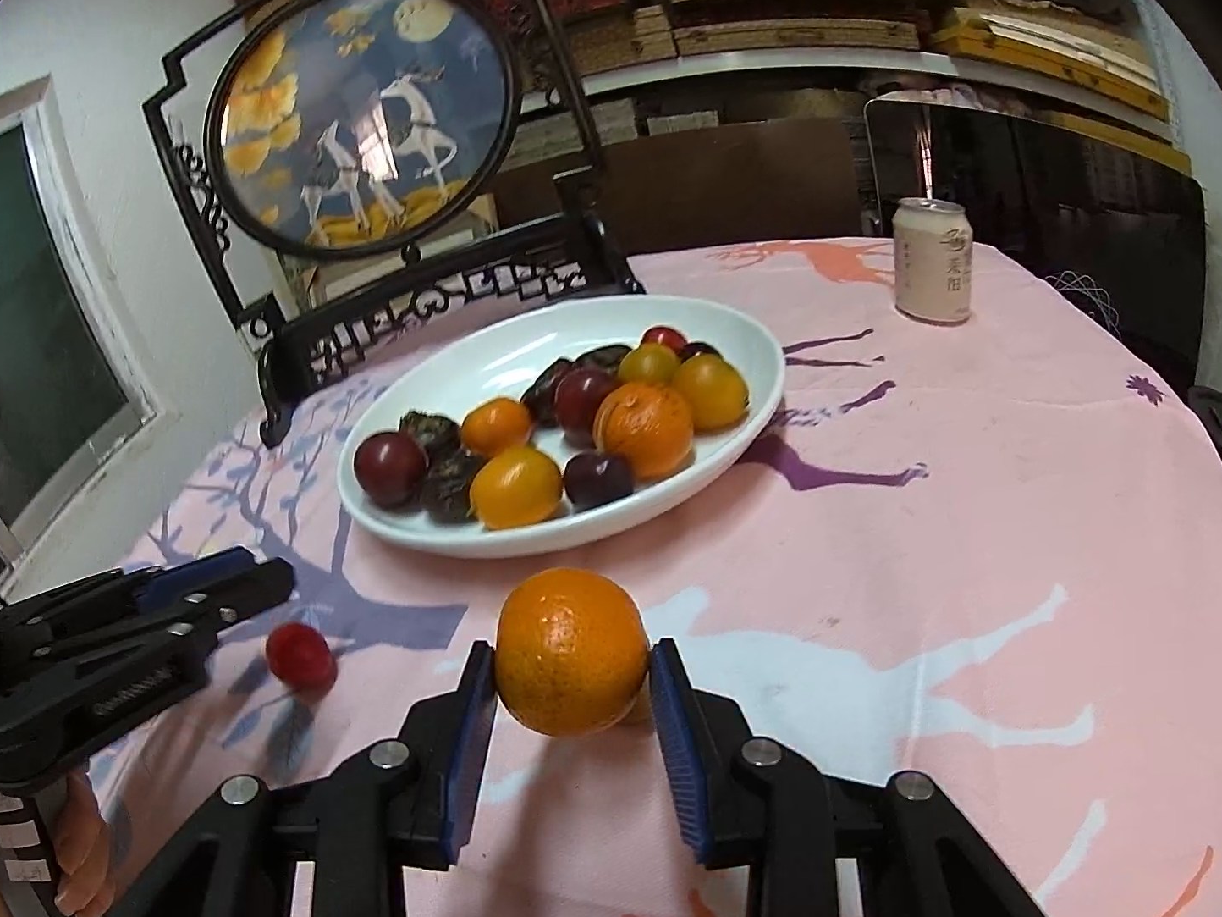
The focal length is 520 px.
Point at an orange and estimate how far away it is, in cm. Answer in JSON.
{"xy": [573, 649], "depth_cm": 11.0}
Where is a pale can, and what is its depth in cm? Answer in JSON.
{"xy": [934, 240], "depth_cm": 26.0}
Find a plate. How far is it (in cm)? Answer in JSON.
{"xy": [502, 358], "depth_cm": 37.0}
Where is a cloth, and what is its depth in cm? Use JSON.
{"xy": [982, 560], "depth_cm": 15.6}
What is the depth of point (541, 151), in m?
0.992
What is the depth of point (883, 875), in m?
0.054
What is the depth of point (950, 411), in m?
0.220
